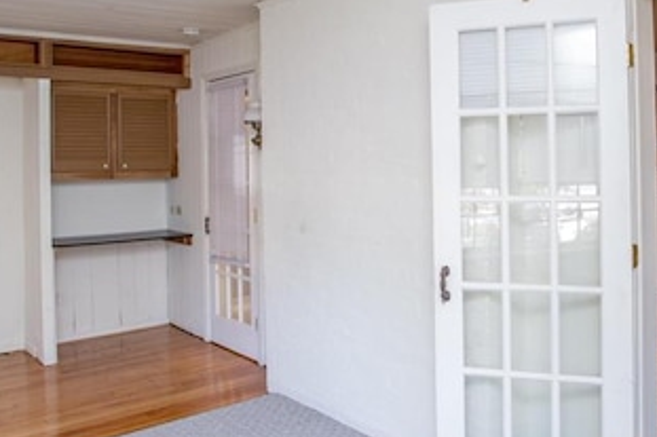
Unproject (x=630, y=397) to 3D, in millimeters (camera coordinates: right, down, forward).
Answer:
(1190, 703, 2599)

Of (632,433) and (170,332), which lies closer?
(632,433)

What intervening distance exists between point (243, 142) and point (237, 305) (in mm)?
1280

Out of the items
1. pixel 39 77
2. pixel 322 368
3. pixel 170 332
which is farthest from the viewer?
pixel 170 332

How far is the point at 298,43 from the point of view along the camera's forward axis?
4.03 m

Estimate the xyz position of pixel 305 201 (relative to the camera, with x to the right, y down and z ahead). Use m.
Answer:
(-0.13, -0.11, 4.07)

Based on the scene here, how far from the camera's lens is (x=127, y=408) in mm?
4353

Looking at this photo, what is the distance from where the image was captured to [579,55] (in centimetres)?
258

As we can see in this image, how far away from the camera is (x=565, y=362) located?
2768 mm

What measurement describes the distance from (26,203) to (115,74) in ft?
4.03

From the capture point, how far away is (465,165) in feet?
9.47

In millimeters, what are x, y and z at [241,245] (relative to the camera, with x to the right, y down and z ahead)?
(-646, 198, 5336)

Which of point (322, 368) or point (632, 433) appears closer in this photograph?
point (632, 433)

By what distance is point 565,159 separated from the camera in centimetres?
268

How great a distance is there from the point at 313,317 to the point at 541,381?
160 cm

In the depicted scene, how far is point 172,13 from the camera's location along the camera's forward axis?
4.65 metres

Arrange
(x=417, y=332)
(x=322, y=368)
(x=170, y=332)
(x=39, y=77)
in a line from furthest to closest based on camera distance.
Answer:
(x=170, y=332) > (x=39, y=77) > (x=322, y=368) > (x=417, y=332)

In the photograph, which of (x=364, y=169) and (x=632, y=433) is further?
(x=364, y=169)

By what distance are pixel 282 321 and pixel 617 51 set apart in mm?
2688

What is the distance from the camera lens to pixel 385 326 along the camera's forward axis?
3508mm

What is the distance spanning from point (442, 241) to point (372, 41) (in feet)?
3.90

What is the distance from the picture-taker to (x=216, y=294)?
576cm

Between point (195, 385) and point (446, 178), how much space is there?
265cm
